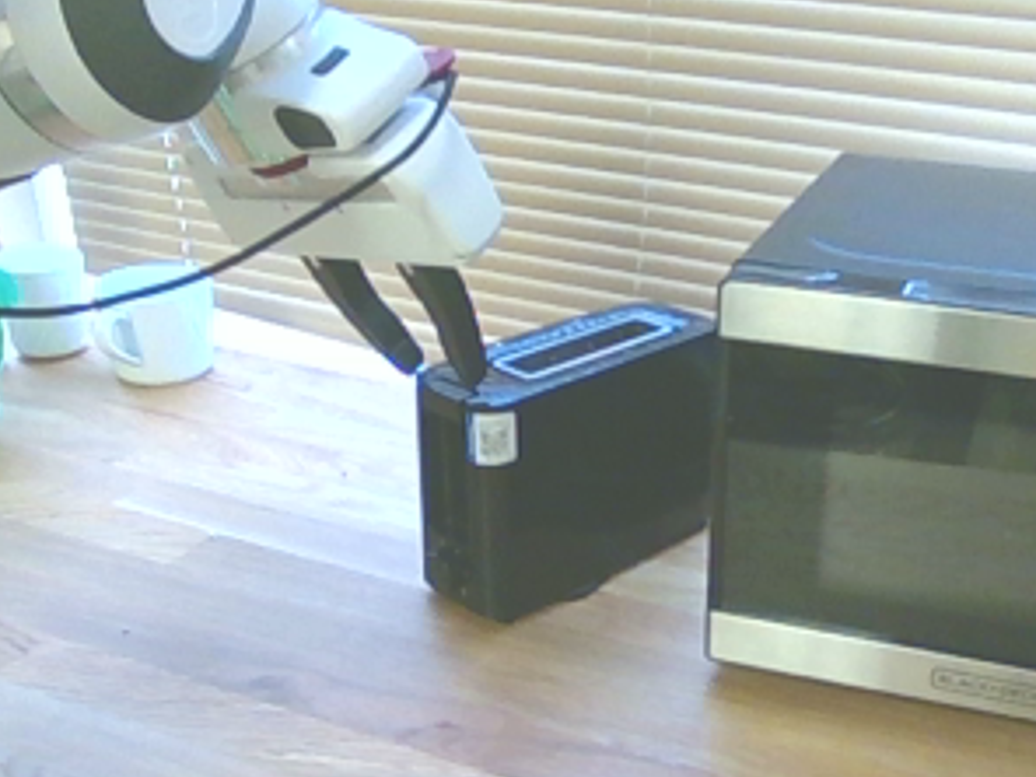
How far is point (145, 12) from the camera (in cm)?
53.3
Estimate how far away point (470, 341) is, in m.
0.77
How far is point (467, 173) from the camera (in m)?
0.67
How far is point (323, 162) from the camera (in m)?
0.66
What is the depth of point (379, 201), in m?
0.68
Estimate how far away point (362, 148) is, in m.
0.64
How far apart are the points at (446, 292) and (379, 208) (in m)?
0.07
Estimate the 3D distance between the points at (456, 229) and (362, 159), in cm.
5.4
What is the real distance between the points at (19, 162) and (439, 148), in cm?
18.3
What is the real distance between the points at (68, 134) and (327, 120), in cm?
11.3
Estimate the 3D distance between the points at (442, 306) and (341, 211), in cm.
7.1
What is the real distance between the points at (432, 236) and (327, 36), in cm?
10.2
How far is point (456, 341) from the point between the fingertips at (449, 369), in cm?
5.4
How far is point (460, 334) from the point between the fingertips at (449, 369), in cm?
5.8
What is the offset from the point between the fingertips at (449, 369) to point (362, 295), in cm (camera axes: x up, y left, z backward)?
3.8, 4.7, 2.4
